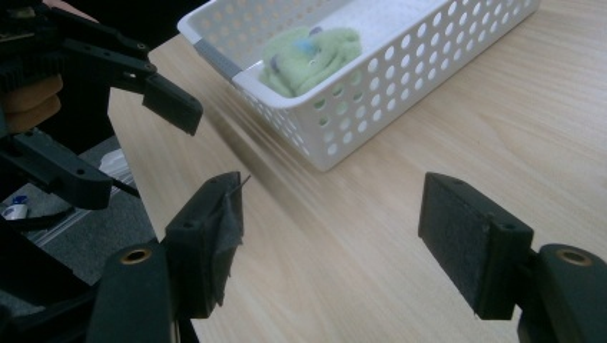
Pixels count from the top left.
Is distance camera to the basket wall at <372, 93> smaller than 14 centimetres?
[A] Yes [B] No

[B]

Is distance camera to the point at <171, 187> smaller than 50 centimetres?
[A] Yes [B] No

[A]

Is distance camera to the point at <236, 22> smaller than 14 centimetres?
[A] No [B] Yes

[A]

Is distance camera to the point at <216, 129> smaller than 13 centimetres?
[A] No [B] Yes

[A]

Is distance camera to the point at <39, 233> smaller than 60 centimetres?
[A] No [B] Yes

[A]

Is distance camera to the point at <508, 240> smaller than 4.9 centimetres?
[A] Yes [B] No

[B]

